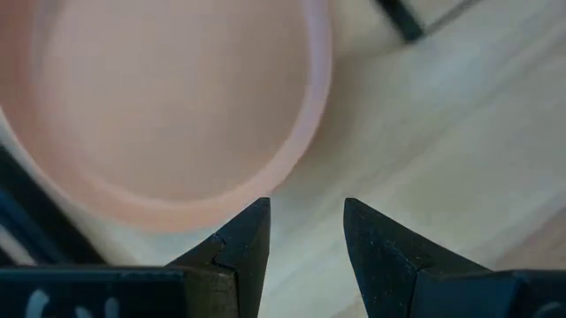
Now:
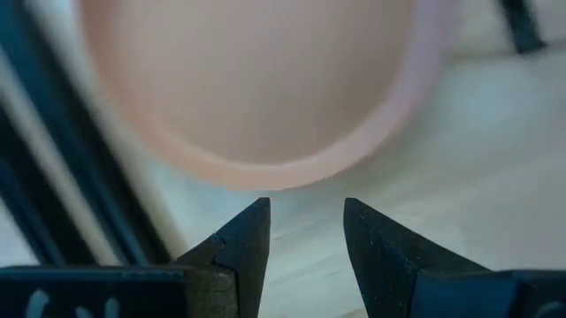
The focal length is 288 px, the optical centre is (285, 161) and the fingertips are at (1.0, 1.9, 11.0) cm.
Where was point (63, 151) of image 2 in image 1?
[10, 230]
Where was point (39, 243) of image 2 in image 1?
out of view
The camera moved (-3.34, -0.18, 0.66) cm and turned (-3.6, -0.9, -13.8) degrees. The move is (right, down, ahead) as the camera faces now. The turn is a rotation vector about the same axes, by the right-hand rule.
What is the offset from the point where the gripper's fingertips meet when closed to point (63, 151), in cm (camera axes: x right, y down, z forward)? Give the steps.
Same point in image 1: (10, 230)
Lens distortion: small
Corrected for the turn = (10, 230) rotated by (3.6, 0.9, 13.8) degrees = (14, 145)
Shift in x = 14 - 63 = -49 px
Pixels from centre = 14 - 285 = -271 px
Depth = (focal length * move right - pixels from centre * move ahead) / shift = (288 * (-3.34) - (-271) * 0.66) / (-49) = (-961.92 - (-178.86)) / (-49) = -783.06 / (-49) = 16.0 cm
Right of the camera ≈ -12.5 cm
Down from the camera ≈ -0.6 cm
Offset = (right, down, depth) - fingertips = (-12.5, -0.6, 16.0) - (1.0, 1.9, 11.0) = (-13.5, -2.5, 5.0) cm
Would the fingertips close on that exact spot? no
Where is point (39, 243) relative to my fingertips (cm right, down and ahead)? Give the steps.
Same point in image 1: out of view, so can't triangulate
Depth by eye ≈ 18.4 cm
Right of the camera ≈ -16.0 cm
Down from the camera ≈ 5.3 cm
Offset = (right, down, depth) - fingertips = (-16.0, 5.3, 18.4) - (1.0, 1.9, 11.0) = (-17.0, 3.4, 7.4) cm
Would the fingertips close on that exact spot? no
